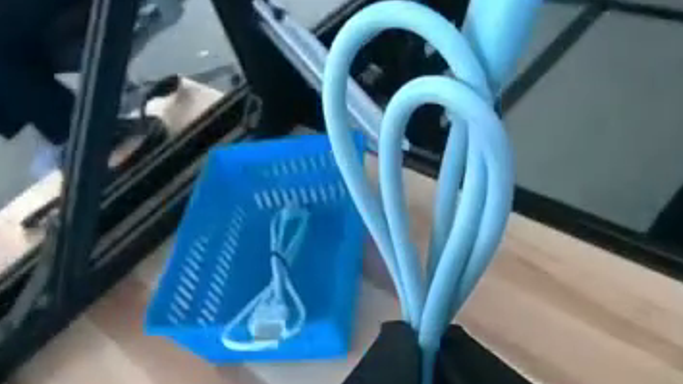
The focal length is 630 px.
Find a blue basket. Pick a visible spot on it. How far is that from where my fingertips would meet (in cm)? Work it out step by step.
Where the fingertips would meet: at (425, 365), depth ≈ 11.0 cm
Blue basket: at (267, 174), depth ≈ 43.8 cm
Forward = object depth − fingertip depth = 43.8 − 11.0 = 32.8 cm
Right of the fingertips ≈ -8.0 cm
Down from the fingertips ≈ -7.6 cm
Straight-line distance = √(forward² + right² + down²) = √(32.8² + (-8.0)² + (-7.6)²) = 34.6 cm
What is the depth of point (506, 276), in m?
0.377
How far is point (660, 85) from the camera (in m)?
1.719
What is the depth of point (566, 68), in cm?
188.3
